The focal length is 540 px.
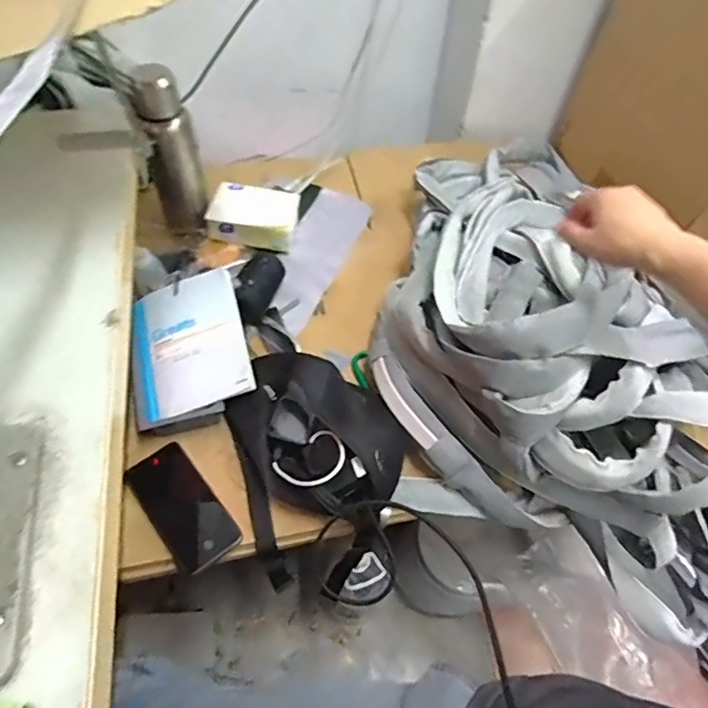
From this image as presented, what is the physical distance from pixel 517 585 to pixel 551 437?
0.44m

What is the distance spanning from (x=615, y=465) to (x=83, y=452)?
0.51 metres

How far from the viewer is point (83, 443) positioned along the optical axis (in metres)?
0.44

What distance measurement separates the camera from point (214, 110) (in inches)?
45.68

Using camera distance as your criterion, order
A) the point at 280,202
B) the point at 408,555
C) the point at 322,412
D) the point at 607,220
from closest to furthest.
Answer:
the point at 607,220
the point at 322,412
the point at 280,202
the point at 408,555

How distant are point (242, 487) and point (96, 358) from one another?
0.27 meters

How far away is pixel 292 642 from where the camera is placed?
105.4cm

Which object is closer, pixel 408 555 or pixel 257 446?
pixel 257 446

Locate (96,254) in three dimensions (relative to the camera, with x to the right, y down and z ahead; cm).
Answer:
(-26.8, -10.3, 56.2)

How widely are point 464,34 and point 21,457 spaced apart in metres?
0.99

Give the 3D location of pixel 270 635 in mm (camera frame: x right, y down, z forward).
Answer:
(-162, 548, 1051)

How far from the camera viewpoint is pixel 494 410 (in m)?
0.58

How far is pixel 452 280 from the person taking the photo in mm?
672

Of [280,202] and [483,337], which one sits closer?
[483,337]

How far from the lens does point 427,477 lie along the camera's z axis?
690mm

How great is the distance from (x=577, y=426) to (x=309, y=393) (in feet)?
1.01

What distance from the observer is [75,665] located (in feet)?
1.16

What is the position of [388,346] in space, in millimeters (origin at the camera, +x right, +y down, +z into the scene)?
(47, -10, 740)

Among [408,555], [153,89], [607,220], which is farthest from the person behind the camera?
[408,555]

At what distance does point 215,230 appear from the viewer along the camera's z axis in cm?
86.8

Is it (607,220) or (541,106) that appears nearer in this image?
(607,220)

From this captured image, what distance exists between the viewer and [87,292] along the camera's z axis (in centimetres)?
53.3

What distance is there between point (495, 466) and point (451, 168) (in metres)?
0.57
